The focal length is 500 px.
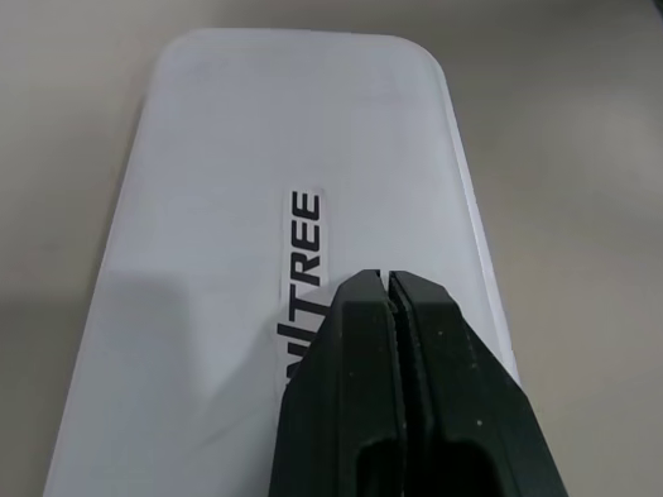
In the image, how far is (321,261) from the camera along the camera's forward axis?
0.346 feet

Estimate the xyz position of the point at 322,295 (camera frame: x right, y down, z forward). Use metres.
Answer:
(-0.002, 0.009, 0.100)

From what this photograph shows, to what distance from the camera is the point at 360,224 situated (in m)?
0.110

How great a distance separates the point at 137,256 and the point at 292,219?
0.033m

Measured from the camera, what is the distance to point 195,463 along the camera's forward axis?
0.083 meters

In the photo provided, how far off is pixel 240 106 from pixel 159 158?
0.081 feet

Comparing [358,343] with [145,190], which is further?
[145,190]

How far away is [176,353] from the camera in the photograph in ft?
0.307

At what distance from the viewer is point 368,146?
0.402 feet

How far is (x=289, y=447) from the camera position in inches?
2.34

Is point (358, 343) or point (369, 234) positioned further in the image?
point (369, 234)

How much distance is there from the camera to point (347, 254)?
0.106 meters

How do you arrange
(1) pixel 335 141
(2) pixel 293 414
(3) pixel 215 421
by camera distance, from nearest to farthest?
(2) pixel 293 414 → (3) pixel 215 421 → (1) pixel 335 141

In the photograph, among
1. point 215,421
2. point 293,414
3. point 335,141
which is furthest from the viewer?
point 335,141

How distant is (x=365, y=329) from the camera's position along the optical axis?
0.069 m

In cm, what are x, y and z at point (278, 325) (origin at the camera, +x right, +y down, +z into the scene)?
(-1.0, 1.5, 9.8)

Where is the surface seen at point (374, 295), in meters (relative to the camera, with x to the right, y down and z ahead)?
(0.007, 0.007, 0.077)

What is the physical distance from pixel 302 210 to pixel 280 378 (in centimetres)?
3.8

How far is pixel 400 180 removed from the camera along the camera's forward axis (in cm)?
11.8

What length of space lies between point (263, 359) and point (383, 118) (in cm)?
7.0

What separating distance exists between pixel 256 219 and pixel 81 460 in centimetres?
5.6

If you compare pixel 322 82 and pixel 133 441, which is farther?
pixel 322 82

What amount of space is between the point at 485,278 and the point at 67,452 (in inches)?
3.38
